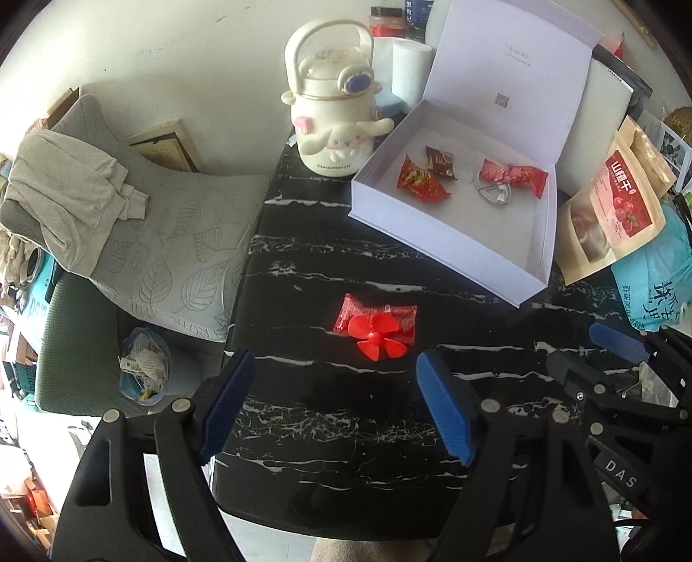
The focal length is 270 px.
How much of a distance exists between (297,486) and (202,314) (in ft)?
1.53

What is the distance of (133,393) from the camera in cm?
64.1

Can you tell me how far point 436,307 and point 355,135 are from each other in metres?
0.19

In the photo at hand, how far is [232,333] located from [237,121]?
626mm

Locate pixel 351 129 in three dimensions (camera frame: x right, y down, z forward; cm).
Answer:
(1.4, -14.2, 22.7)

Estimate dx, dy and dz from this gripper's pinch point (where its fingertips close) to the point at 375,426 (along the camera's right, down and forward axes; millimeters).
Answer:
(35, 97, 78)

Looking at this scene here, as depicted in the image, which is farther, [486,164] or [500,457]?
[486,164]

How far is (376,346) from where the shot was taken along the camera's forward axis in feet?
0.71

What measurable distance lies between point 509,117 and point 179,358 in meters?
1.05

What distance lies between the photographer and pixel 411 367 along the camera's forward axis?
0.745ft

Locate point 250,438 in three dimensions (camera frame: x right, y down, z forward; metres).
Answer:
(-0.081, 0.152, 0.207)

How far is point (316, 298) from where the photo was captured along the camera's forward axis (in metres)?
0.26

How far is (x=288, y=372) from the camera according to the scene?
0.23 m

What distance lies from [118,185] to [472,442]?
0.83m

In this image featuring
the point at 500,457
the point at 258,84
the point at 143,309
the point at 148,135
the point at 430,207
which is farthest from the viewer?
the point at 148,135

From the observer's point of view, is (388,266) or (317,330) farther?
(388,266)

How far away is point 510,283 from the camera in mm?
221

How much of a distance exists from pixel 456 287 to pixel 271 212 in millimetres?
224

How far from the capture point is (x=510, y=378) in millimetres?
212

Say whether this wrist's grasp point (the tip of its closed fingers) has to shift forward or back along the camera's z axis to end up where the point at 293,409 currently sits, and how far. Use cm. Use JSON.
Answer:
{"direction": "forward", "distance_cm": 8.7}

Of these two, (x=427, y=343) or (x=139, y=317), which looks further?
(x=139, y=317)

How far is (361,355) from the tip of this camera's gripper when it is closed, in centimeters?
11.2

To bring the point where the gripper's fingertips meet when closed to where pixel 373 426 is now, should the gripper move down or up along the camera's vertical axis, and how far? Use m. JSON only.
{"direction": "down", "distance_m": 0.098}

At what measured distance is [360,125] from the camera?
22.7 cm

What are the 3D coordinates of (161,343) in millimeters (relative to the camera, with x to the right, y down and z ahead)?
(-561, 214, 700)

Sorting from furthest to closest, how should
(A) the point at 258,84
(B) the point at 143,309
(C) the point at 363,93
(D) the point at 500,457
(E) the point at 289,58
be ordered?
(B) the point at 143,309 > (A) the point at 258,84 > (C) the point at 363,93 > (E) the point at 289,58 > (D) the point at 500,457

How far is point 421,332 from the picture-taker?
239mm
